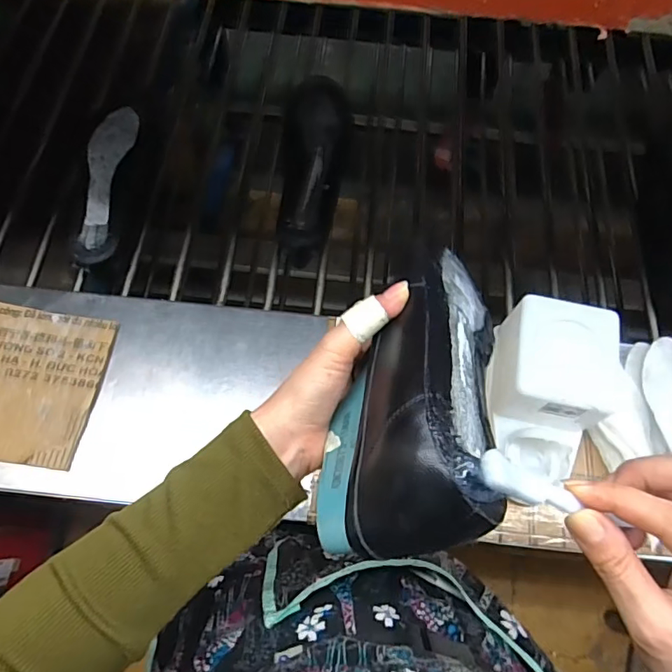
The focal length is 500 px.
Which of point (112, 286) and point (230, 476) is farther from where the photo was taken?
point (112, 286)

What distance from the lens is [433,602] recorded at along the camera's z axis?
348mm

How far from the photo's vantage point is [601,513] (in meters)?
0.228

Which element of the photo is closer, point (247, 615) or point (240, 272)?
point (247, 615)

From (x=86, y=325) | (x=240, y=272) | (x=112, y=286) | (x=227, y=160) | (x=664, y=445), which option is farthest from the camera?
(x=227, y=160)

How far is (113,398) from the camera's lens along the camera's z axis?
56.1 cm

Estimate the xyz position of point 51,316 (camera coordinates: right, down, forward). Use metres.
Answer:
(-0.337, -0.023, 0.591)

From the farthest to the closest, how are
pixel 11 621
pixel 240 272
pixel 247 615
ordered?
1. pixel 240 272
2. pixel 247 615
3. pixel 11 621

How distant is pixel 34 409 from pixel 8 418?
3.0cm

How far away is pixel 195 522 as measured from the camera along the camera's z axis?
0.908ft

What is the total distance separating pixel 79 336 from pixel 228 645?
400 mm

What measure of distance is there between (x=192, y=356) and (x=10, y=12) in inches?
30.60

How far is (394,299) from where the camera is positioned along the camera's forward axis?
11.70 inches

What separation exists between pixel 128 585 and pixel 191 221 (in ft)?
3.006

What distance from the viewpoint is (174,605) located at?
27.9cm

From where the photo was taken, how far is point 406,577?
1.238ft

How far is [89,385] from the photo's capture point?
56.5 centimetres

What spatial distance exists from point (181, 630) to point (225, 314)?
13.45 inches

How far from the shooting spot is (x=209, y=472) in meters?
0.285

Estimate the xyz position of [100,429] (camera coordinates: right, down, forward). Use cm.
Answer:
(-26.0, 10.4, 55.1)

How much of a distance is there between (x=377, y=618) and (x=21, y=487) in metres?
0.416

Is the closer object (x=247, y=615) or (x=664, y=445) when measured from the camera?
(x=247, y=615)

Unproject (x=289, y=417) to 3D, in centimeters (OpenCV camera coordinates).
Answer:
(-2.7, 4.8, 29.3)
